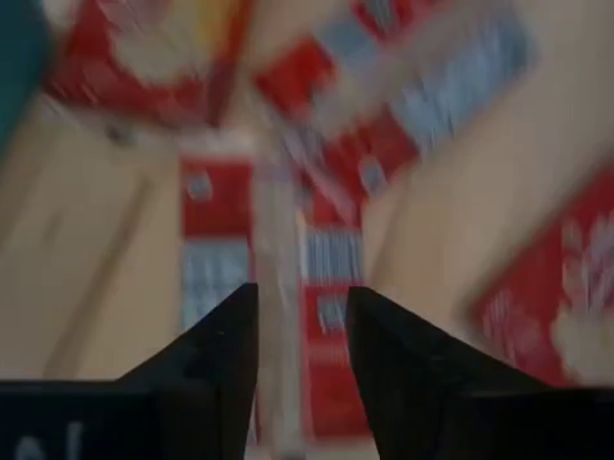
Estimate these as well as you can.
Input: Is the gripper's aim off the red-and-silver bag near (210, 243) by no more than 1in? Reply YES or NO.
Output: NO
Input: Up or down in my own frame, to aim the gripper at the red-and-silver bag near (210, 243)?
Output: down
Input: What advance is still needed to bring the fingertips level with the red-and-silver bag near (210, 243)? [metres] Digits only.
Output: 0.124
